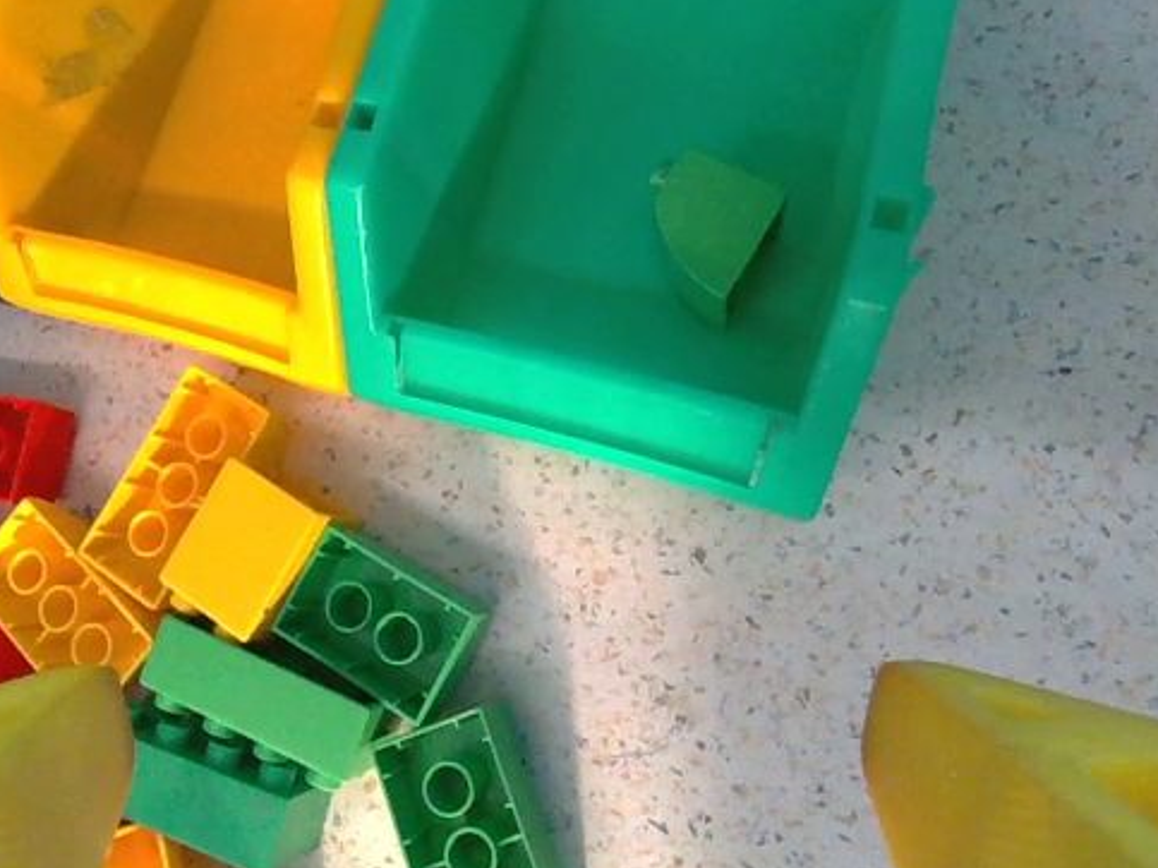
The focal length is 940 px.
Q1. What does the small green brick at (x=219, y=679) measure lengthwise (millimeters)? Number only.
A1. 64

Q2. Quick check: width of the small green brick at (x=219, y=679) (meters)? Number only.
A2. 0.019

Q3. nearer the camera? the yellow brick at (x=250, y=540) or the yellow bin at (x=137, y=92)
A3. yellow brick

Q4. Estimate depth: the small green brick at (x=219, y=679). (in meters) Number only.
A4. 0.241

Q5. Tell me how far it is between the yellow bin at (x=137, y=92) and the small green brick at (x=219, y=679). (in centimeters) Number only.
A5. 18.7

